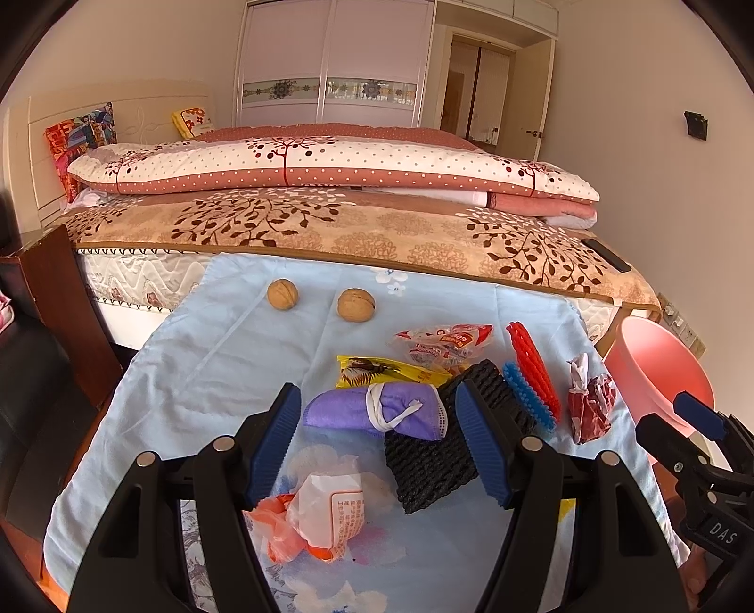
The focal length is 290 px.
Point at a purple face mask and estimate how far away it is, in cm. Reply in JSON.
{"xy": [412, 409], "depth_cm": 17.6}
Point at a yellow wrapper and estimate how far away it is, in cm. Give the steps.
Pixel: (359, 371)
Endpoints: (341, 371), (436, 371)
Span in pixels = 436 - 341 = 95 px
True span ~ 7.5 cm
Distance = focal length * true span / span in pixels = 290 * 7.5 / 95 = 22.9 cm
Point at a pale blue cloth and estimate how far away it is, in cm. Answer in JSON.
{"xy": [218, 360], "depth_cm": 23.9}
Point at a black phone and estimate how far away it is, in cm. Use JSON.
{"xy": [593, 243], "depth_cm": 60.3}
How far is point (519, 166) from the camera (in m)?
0.597
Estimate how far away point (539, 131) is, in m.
1.958
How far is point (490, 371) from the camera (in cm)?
18.5
